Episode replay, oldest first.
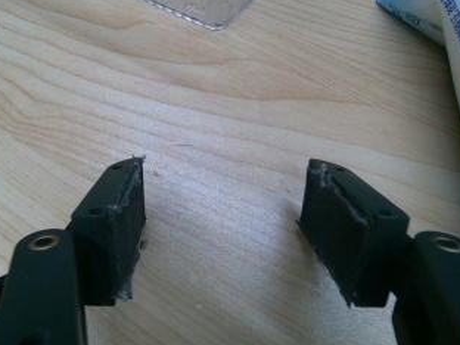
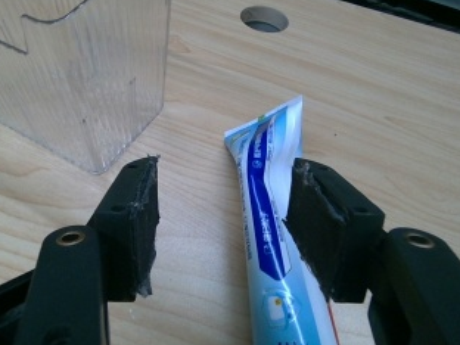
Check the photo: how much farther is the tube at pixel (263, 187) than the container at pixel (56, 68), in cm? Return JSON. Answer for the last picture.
{"estimate_cm": 4.2}
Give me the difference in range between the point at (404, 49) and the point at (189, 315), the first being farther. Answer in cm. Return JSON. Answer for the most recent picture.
{"estimate_cm": 17.2}
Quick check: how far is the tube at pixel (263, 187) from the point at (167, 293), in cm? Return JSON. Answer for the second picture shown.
{"estimate_cm": 7.4}
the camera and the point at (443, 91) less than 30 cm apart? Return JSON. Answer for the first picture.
{"estimate": true}
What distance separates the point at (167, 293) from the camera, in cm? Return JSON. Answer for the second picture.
{"estimate_cm": 16.4}
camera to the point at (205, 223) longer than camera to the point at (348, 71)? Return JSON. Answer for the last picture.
{"estimate": false}
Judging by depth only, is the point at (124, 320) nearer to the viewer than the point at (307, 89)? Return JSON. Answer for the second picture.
{"estimate": true}
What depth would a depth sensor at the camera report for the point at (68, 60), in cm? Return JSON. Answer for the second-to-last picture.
{"estimate_cm": 13.8}
